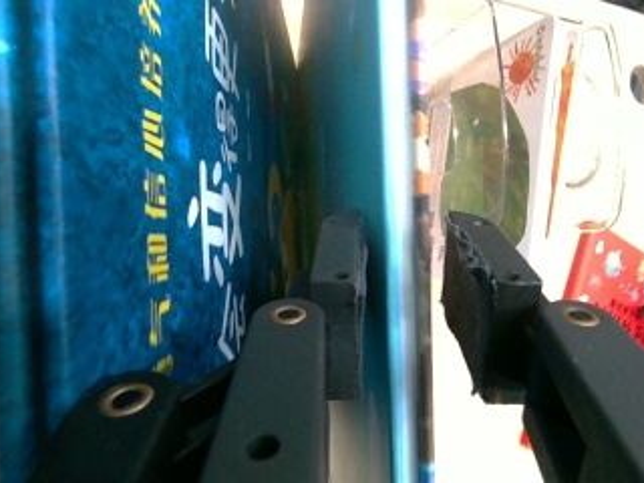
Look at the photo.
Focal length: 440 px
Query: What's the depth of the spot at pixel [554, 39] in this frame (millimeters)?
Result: It's 261 millimeters away.
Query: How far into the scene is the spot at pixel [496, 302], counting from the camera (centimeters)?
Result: Around 7.6 centimeters.
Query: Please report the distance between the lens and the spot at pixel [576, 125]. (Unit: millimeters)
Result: It's about 278 millimeters away.
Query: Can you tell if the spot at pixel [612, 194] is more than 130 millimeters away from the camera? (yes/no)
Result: yes
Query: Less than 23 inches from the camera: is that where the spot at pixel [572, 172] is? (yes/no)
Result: yes
